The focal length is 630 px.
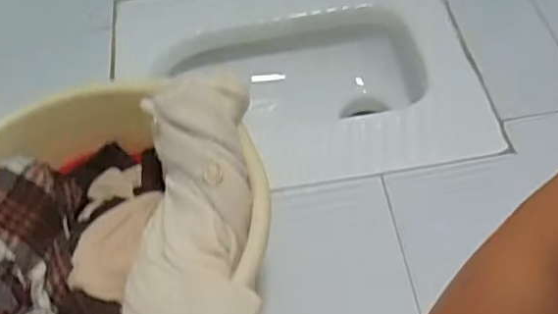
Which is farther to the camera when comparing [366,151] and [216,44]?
[216,44]

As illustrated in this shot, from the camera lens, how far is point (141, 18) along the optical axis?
1.08 meters

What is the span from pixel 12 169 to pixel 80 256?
12.3 cm

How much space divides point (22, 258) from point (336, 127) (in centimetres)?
43.8

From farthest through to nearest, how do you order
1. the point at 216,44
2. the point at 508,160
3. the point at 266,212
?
the point at 216,44 → the point at 508,160 → the point at 266,212

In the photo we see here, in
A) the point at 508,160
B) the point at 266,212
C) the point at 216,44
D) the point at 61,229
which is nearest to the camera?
the point at 266,212

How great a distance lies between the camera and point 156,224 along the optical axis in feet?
1.95

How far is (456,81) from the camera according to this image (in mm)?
864

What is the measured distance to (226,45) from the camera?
102.3 cm

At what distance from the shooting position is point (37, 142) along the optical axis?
684 mm

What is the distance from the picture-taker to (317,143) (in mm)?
840

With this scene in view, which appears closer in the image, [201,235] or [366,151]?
[201,235]

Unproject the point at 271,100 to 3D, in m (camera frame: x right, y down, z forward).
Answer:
(-0.013, -0.092, 1.029)

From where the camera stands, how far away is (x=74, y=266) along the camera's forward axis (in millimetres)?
592

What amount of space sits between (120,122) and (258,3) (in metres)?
0.46

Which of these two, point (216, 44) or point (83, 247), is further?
point (216, 44)

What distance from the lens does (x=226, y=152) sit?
583 millimetres

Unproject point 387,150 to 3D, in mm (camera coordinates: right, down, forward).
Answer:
(145, -9, 842)

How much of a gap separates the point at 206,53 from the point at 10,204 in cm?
49.2

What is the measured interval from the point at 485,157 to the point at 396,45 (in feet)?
1.00

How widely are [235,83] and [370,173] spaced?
31.5 centimetres

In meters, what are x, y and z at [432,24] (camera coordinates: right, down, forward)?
(0.253, -0.219, 1.030)

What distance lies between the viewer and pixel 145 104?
599mm
